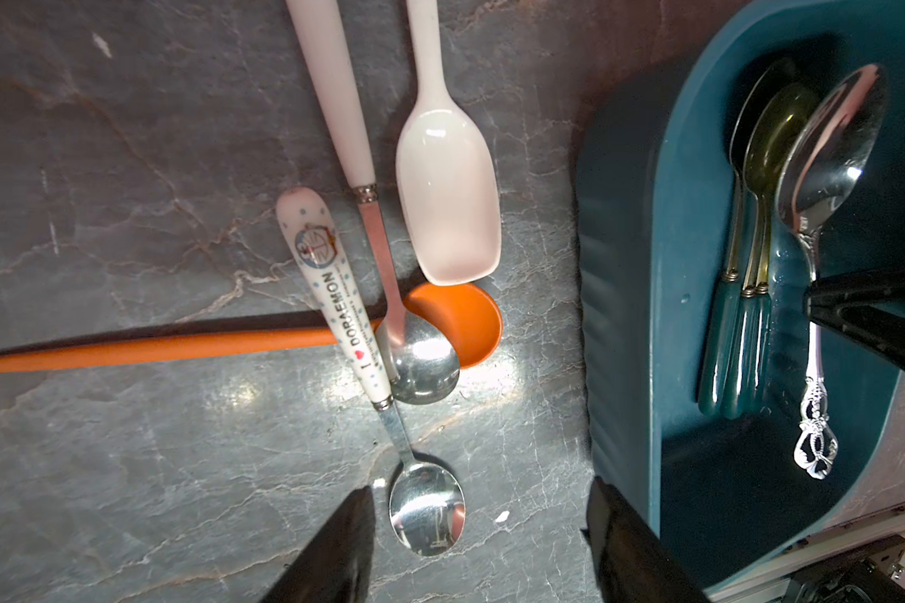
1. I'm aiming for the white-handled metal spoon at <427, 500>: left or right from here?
left
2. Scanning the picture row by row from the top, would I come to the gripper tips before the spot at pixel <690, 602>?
Yep
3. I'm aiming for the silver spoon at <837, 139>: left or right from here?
right
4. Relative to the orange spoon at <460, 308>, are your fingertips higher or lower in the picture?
Lower
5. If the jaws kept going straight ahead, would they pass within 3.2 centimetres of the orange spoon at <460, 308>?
Yep
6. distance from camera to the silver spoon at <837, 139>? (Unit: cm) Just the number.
15.0
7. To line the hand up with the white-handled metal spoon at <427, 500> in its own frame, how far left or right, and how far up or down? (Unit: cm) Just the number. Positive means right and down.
-2.8, 7.8
